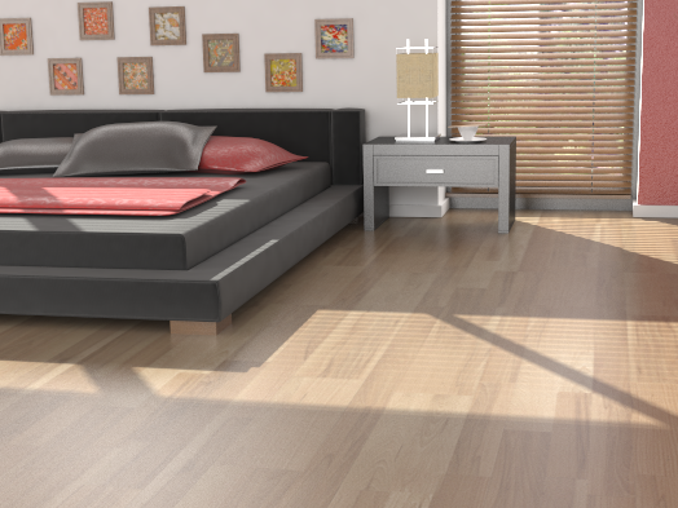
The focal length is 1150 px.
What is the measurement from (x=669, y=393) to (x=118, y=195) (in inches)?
89.7

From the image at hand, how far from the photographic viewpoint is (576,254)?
4.94m

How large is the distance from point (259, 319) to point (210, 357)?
47cm

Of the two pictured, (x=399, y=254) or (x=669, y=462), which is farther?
(x=399, y=254)

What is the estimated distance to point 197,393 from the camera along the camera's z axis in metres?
3.14

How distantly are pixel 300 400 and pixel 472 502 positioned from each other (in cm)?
79

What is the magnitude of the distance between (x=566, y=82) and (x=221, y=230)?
2.52 m

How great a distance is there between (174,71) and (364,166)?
129cm

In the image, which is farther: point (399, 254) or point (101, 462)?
point (399, 254)

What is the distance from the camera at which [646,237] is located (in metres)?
5.28

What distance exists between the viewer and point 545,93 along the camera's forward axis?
606cm

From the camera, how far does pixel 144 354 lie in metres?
3.53

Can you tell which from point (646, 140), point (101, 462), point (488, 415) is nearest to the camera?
point (101, 462)

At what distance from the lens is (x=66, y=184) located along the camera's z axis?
16.2ft

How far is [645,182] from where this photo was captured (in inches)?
228

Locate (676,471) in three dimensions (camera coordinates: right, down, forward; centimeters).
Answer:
(74, 48, 253)

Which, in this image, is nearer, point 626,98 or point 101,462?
point 101,462

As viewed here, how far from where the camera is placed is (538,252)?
16.3 feet

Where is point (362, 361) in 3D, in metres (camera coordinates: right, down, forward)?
(0.07, 0.32, 3.41)

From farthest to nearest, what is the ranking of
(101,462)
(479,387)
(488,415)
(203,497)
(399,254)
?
(399,254)
(479,387)
(488,415)
(101,462)
(203,497)

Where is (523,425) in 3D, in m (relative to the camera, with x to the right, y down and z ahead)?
(0.45, 0.42, 2.83)

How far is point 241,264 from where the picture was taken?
393 centimetres

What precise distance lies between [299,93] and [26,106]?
1.57 m
